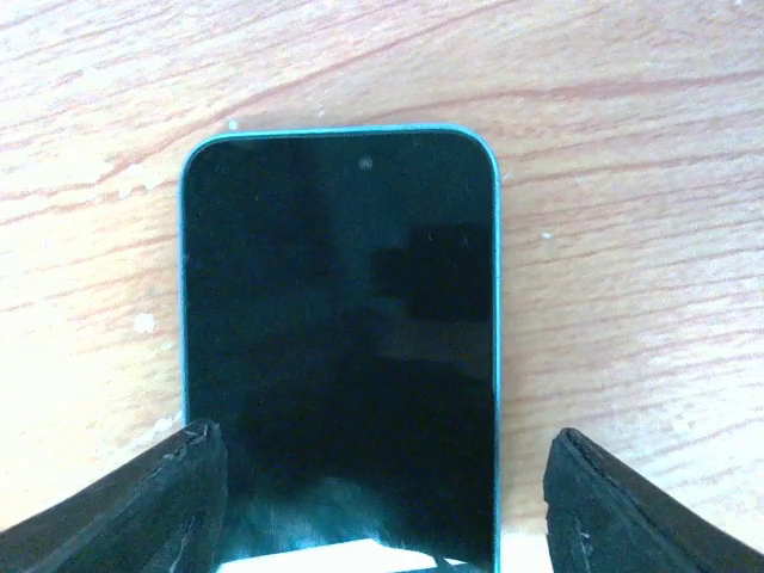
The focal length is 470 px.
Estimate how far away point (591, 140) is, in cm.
10.7
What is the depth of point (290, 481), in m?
0.106
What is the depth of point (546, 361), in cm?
10.8
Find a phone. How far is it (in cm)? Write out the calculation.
Location: (340, 293)
Endpoints: (183, 349), (499, 349)
Span in pixels = 499 - 183 = 316 px
True span ≈ 7.1 cm
Depth = focal length · true span / span in pixels = 470 · 7.1 / 316 = 10.6 cm
